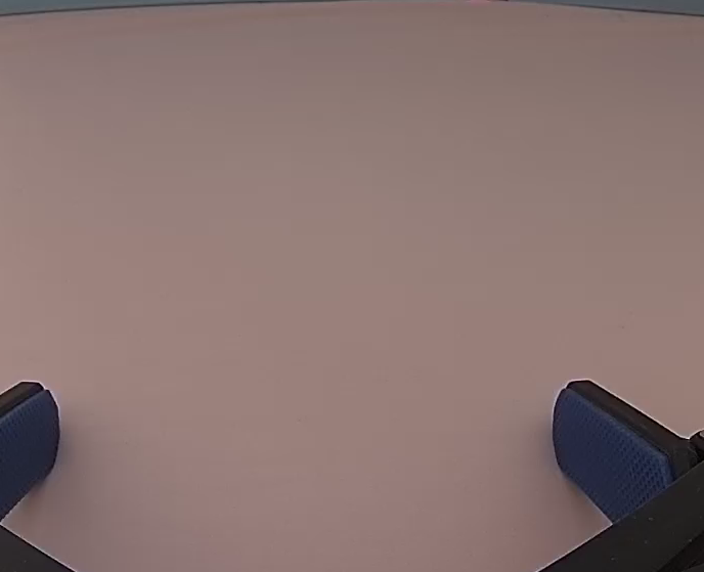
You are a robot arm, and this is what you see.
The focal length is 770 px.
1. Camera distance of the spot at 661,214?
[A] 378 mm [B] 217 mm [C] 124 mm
B
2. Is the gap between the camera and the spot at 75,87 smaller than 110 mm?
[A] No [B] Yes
A
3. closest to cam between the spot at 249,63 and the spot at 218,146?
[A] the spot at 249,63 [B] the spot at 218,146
B
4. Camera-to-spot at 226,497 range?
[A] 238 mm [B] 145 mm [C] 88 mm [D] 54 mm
B
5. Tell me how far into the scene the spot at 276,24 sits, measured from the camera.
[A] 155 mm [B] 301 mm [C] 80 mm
B
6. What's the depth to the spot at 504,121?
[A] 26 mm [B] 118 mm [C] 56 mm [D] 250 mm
D
